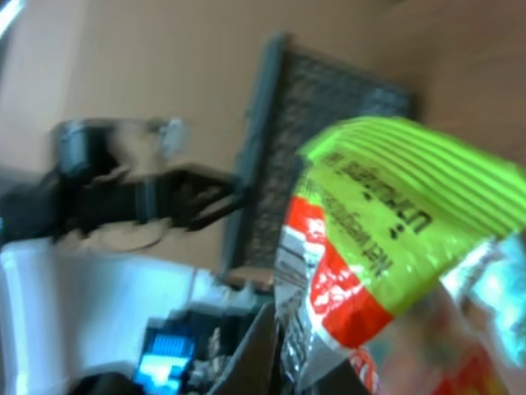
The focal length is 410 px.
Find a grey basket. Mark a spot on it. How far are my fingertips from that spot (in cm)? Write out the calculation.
Where the fingertips would meet: at (289, 326), depth ≈ 9.5 cm
Grey basket: at (315, 92), depth ≈ 66.6 cm
Ahead = object depth - fingertip depth = 66.6 - 9.5 = 57.1 cm
Right of the fingertips ≈ 4.0 cm
Down from the fingertips ≈ -16.7 cm
Distance = √(ahead² + right² + down²) = √(57.1² + 4.0² + (-16.7)²) = 59.6 cm
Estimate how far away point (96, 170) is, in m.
0.483
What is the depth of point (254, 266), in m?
0.671
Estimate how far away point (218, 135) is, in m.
0.951
